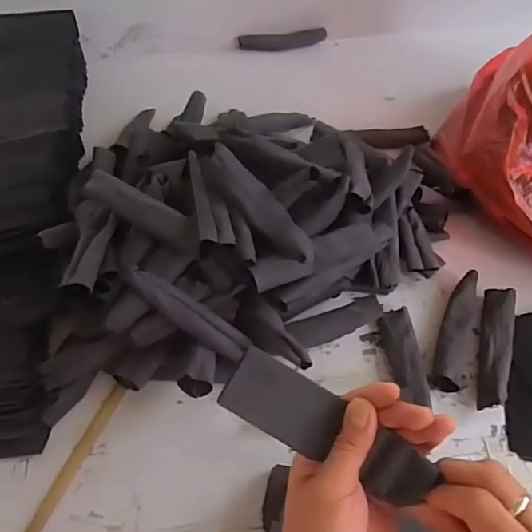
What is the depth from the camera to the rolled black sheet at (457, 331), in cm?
59.2
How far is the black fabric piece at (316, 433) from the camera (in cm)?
34.2
